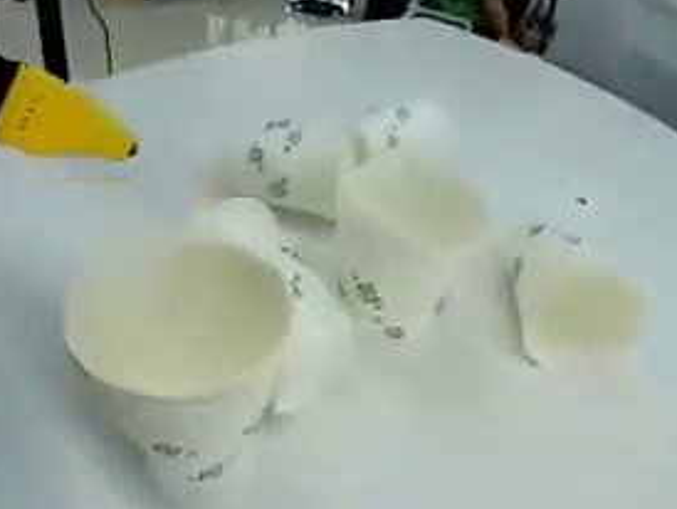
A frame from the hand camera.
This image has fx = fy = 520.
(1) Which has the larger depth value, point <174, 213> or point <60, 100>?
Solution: point <174, 213>
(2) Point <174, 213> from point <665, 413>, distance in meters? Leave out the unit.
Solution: 0.357
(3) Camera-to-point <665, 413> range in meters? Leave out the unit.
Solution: 0.273
